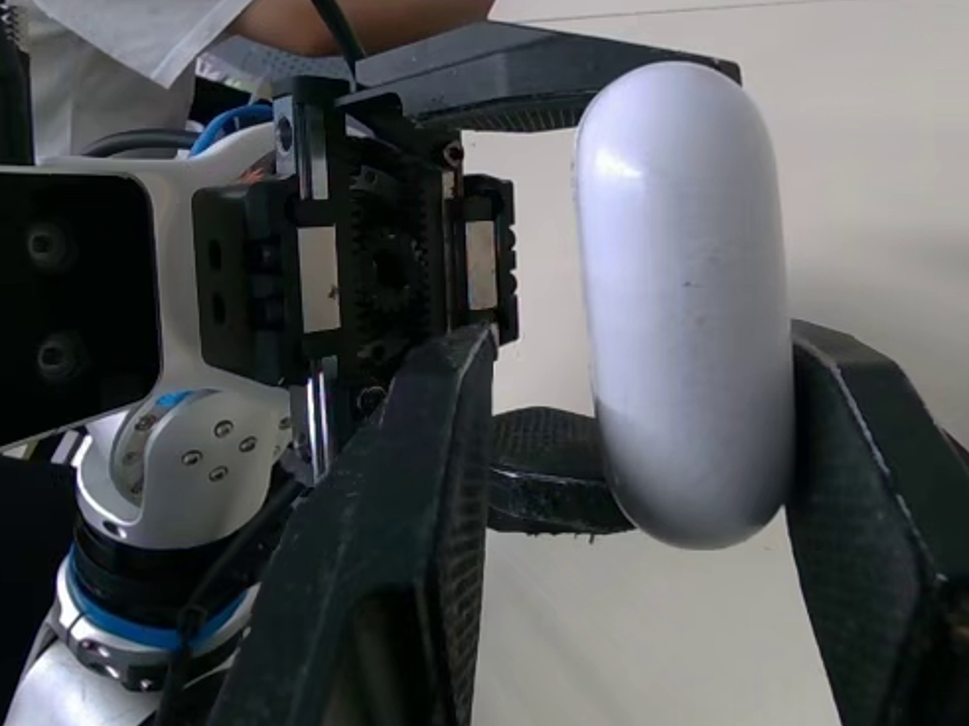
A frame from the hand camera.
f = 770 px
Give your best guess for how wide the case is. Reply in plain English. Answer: The case is roughly 2.1 cm across.
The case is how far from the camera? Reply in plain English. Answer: The camera sees the case at a depth of 7.5 cm.
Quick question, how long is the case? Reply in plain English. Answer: Measured along its longest side, the case is about 5.2 cm.
